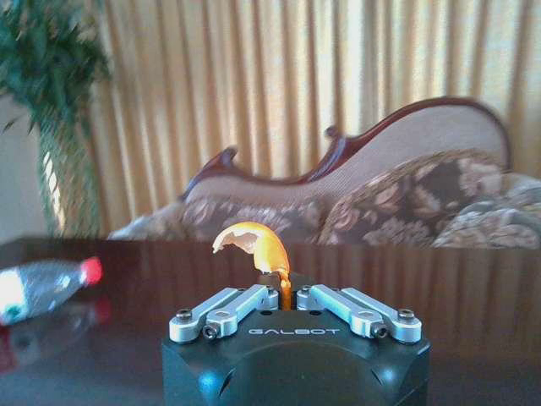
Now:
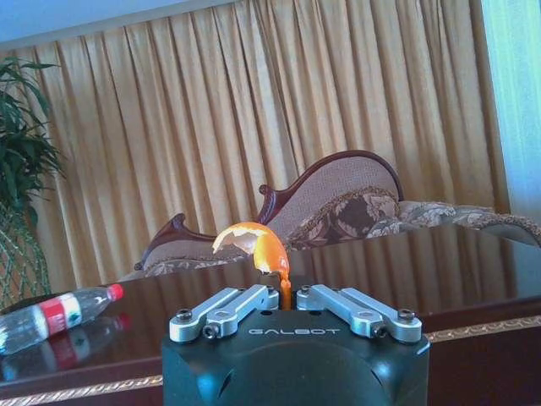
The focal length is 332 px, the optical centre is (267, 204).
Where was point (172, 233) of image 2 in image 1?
[220, 169]
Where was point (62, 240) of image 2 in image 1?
[117, 156]
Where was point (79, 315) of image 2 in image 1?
[22, 309]
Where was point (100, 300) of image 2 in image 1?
[63, 285]
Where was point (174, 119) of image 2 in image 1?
[240, 34]
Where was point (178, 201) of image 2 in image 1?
[234, 131]
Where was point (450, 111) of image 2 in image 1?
out of view
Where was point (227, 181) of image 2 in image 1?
[291, 115]
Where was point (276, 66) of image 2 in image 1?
out of view
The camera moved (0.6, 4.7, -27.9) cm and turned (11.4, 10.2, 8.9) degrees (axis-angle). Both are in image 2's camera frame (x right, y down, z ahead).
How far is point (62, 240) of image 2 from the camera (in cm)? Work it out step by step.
In image 1: (117, 156)
Lens distortion: small
Without the rotation = (117, 156) rotated by (-11.4, -10.2, -8.9) degrees = (38, 252)
Disparity in x = 38 - 62 = -24 px
Pixels from centre = 38 - 267 = -229 px
Depth = (focal length * move right - pixels from centre * move ahead) / disparity = (332 * 0.6 - (-229) * (-27.9)) / (-24) = (199.2 - 6389.1) / (-24) = -6189.9 / (-24) = 257.9 cm
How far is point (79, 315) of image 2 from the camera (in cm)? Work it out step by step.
In image 1: (22, 309)
Lens distortion: small
Without the rotation = (22, 309) rotated by (-11.4, -10.2, -8.9) degrees = (-90, 471)
Disparity in x = -90 - 79 = -169 px
Pixels from centre = -90 - 267 = -357 px
Depth = (focal length * move right - pixels from centre * move ahead) / disparity = (332 * 0.6 - (-357) * (-27.9)) / (-169) = (199.2 - 9960.3) / (-169) = -9761.1 / (-169) = 57.8 cm
